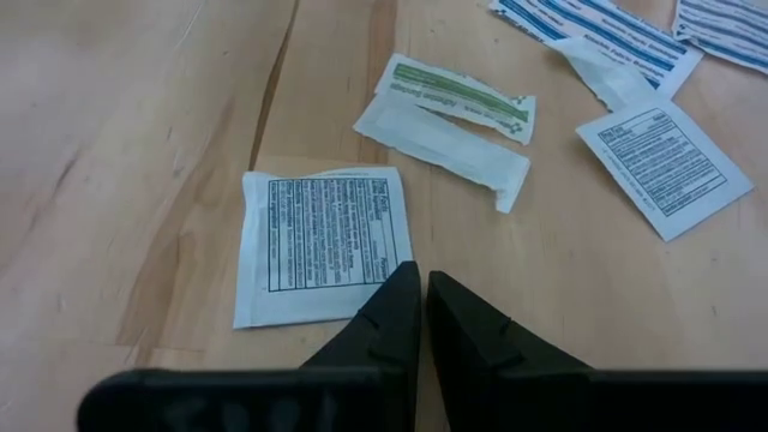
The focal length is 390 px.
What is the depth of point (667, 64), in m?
0.135
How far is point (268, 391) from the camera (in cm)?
3.5
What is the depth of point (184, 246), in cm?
9.2
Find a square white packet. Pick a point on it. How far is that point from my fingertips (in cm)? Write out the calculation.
Where the fingertips would meet: pixel (423, 287), depth ≈ 11.0 cm
Square white packet: pixel (321, 244), depth ≈ 9.6 cm
Forward = object depth - fingertip depth = 9.6 - 11.0 = -1.4 cm
Right of the fingertips ≈ -2.6 cm
Down from the fingertips ≈ -1.3 cm
Distance = √(forward² + right² + down²) = √((-1.4)² + (-2.6)² + (-1.3)²) = 3.2 cm
